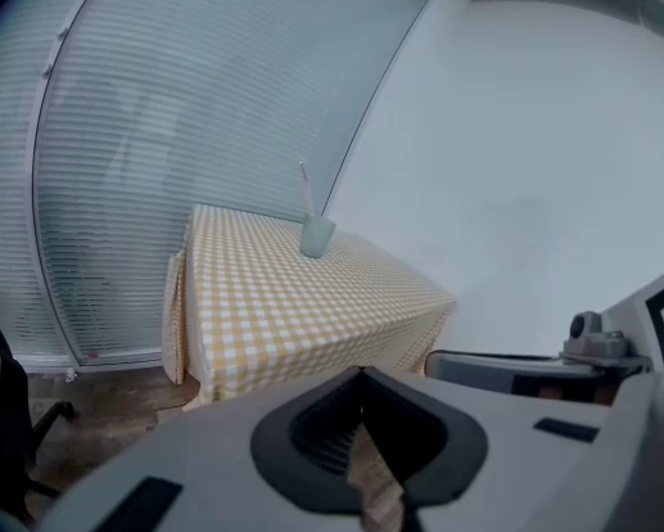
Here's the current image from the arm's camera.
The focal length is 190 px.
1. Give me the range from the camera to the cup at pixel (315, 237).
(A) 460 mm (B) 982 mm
(A)
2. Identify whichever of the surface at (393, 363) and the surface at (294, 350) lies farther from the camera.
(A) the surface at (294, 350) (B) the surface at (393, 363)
(B)
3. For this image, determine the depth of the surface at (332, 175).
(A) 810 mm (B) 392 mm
(A)
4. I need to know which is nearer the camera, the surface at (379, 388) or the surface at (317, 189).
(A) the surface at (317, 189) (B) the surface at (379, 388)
(B)
